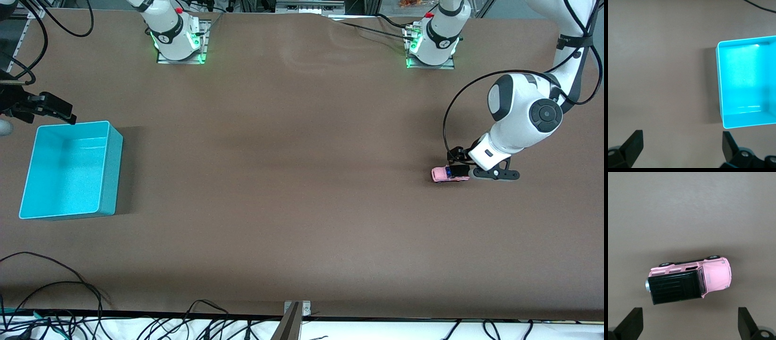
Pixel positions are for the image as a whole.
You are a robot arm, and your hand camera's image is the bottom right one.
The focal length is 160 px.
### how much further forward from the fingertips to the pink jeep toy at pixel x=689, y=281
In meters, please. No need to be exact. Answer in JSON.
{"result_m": 0.06}

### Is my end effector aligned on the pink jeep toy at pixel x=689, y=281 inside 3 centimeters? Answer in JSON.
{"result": true}

